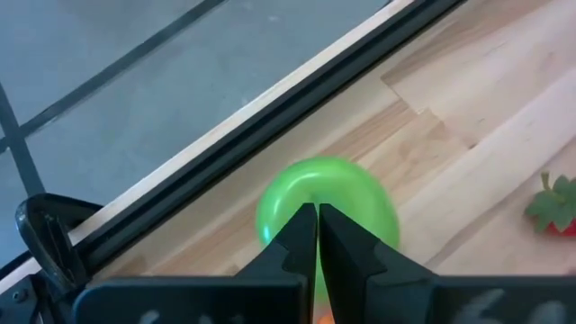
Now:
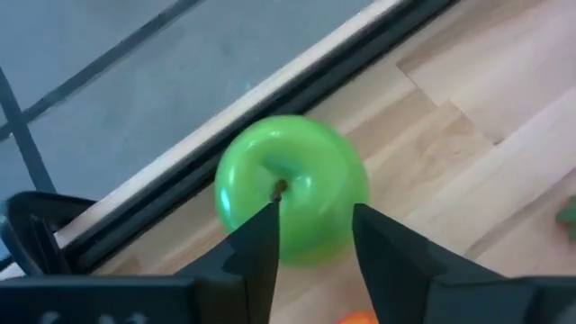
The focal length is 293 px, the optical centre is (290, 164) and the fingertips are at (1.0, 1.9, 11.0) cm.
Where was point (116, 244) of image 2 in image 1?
[123, 243]
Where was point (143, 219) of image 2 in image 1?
[150, 219]
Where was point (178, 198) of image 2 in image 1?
[182, 200]
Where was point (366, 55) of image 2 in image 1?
[353, 70]
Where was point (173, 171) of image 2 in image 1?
[178, 174]
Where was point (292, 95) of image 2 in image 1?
[284, 107]
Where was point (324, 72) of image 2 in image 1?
[315, 86]
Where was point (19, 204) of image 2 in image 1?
[35, 204]
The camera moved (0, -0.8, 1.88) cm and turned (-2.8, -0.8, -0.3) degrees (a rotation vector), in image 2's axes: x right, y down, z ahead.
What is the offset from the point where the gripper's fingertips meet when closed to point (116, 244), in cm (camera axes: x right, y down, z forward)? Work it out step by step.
In image 1: (123, 243)
Lens distortion: small
With the camera's turn undone = (123, 243) rotated by (2.8, 0.8, 0.3) degrees = (130, 226)
Shift in y = 226 - 244 = -18 px
Pixels from centre = 226 - 164 = 62 px
Depth = (focal length · move down - pixels from centre · move ahead) / shift = (293 · (-0.8) - 62 · 1.88) / (-18) = (-234.4 - 116.56) / (-18) = -350.96 / (-18) = 19.5 cm
Right of the camera = (x - centre x) · depth / focal length = (116 - 290) · 19.5 / 293 = -11.6 cm
Down from the camera = (y - centre y) · depth / focal length = (244 - 164) · 19.5 / 293 = 5.3 cm
Offset = (right, down, depth) - fingertips = (-11.6, 5.3, 19.5) - (1.0, 1.9, 11.0) = (-12.6, 3.4, 8.5) cm
Between the fingers? no
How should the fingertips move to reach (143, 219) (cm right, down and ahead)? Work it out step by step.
In image 1: (150, 219)
Lens distortion: small
With the camera's turn undone = (150, 219) rotated by (2.8, 0.8, 0.3) degrees = (156, 203)
Shift in y = 203 - 219 = -16 px
Pixels from centre = 203 - 164 = 39 px
Depth = (focal length · move down - pixels from centre · move ahead) / shift = (293 · (-0.8) - 39 · 1.88) / (-16) = (-234.4 - 73.32) / (-16) = -307.72 / (-16) = 19.2 cm
Right of the camera = (x - centre x) · depth / focal length = (143 - 290) · 19.2 / 293 = -9.6 cm
Down from the camera = (y - centre y) · depth / focal length = (219 - 164) · 19.2 / 293 = 3.6 cm
Offset = (right, down, depth) - fingertips = (-9.6, 3.6, 19.2) - (1.0, 1.9, 11.0) = (-10.6, 1.7, 8.2) cm
Between the fingers? no
